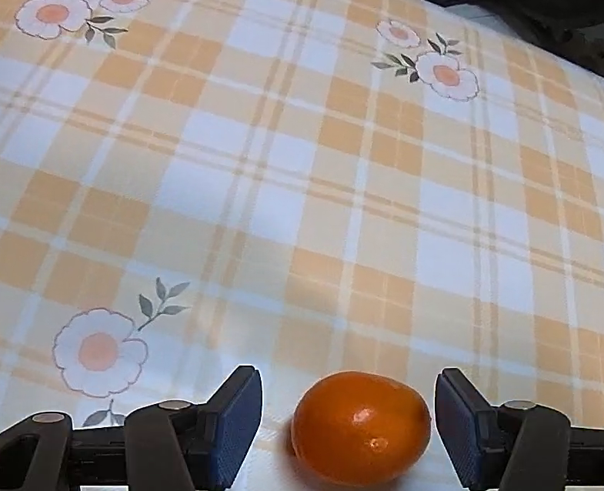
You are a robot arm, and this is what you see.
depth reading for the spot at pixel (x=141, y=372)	176 millimetres
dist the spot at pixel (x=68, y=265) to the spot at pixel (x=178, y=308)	42 millimetres
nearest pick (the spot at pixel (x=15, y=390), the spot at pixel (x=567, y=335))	the spot at pixel (x=15, y=390)
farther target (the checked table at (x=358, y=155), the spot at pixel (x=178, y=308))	the checked table at (x=358, y=155)
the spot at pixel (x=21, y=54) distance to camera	234 millimetres
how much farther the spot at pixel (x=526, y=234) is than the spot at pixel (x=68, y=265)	63 millimetres
